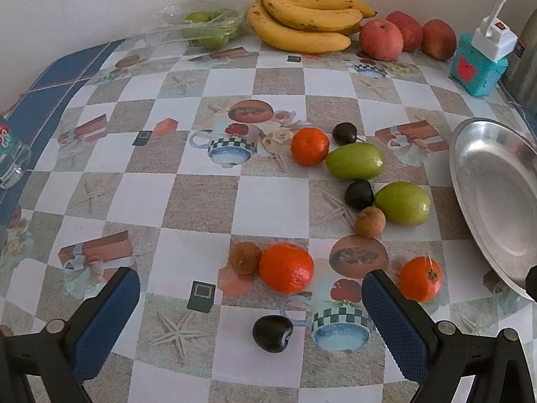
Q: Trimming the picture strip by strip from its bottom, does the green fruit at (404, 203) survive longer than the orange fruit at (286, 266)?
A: Yes.
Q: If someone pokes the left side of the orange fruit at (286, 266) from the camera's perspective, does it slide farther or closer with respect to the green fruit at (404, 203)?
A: Closer.
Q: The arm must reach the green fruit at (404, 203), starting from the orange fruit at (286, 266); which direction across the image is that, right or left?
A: Right.
